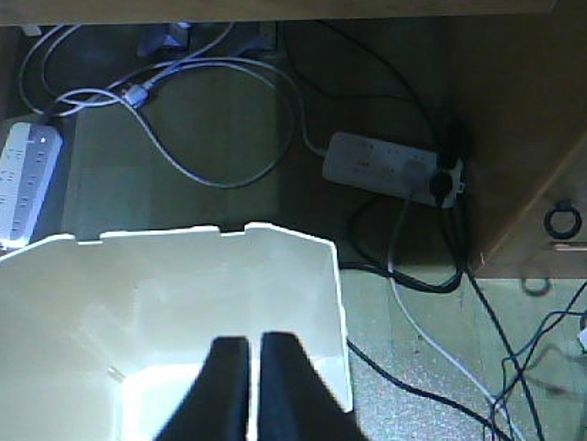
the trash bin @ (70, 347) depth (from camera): 77.2 centimetres
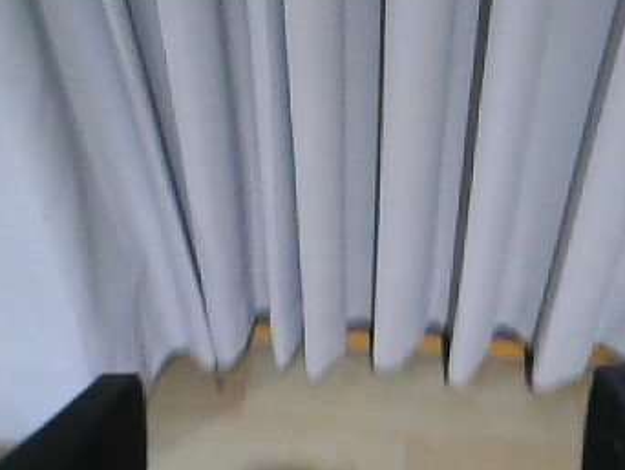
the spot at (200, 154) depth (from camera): 107.4 centimetres
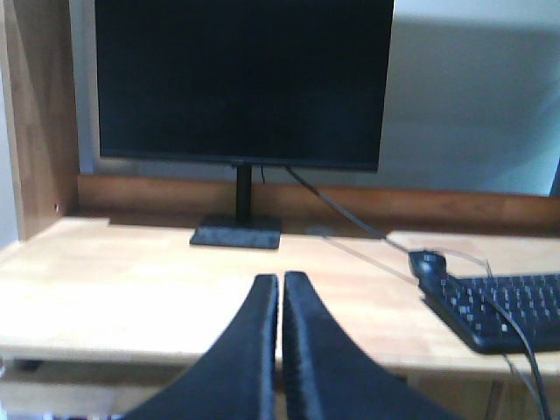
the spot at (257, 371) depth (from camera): 7.3 centimetres
